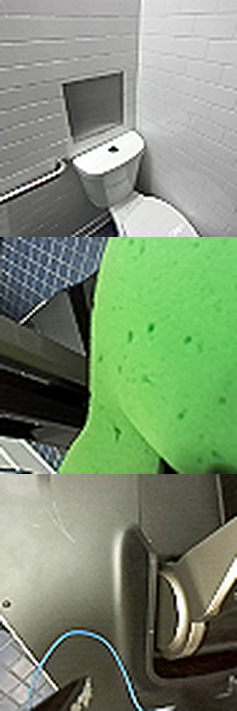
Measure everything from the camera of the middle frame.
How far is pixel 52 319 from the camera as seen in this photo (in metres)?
0.539

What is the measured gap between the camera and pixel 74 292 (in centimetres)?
51.5

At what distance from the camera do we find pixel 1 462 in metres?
1.100

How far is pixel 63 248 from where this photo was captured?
86.0cm

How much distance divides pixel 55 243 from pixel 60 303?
18.63 inches

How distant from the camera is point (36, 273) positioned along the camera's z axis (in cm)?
96.4

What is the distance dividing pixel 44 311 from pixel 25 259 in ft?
1.819

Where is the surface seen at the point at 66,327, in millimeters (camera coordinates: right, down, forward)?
(-109, -60, 514)

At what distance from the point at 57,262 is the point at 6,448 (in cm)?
86.5

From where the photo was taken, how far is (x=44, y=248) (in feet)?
2.999

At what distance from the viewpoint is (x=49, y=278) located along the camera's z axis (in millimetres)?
926

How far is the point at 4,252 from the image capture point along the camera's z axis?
3.451 feet

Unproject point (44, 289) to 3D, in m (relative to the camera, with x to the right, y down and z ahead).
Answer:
(-0.285, -0.257, 0.955)

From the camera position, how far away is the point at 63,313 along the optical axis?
20.31 inches

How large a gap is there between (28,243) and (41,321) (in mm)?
562

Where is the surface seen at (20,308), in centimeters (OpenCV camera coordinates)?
(-41.7, -20.2, 106.1)

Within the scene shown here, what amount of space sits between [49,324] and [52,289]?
434mm
